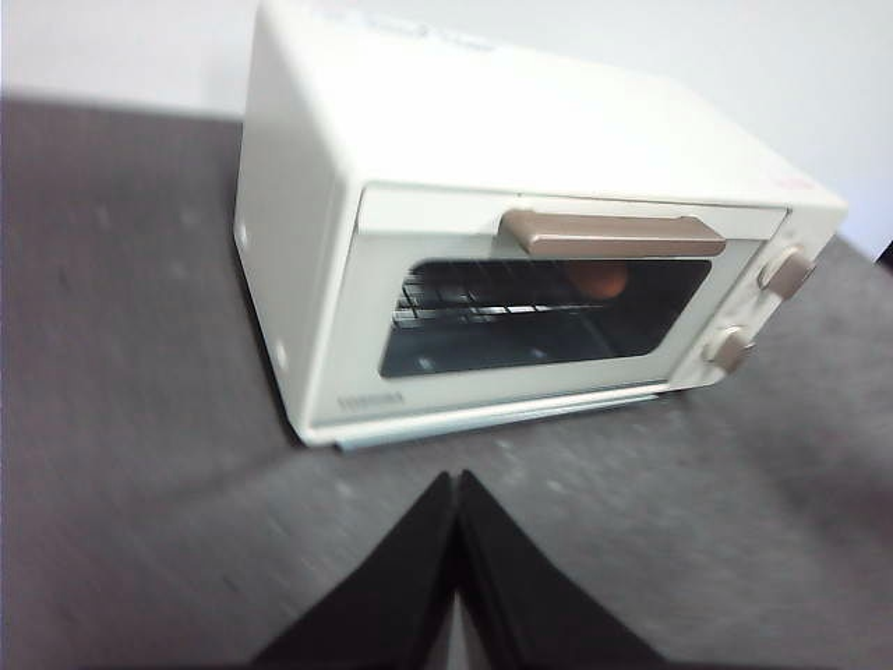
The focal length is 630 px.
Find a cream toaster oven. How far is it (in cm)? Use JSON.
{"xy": [489, 233], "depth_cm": 31.8}
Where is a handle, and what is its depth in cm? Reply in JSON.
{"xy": [560, 236], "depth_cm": 30.2}
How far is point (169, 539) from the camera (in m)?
0.337
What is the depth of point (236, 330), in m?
0.468
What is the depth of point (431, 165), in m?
0.288
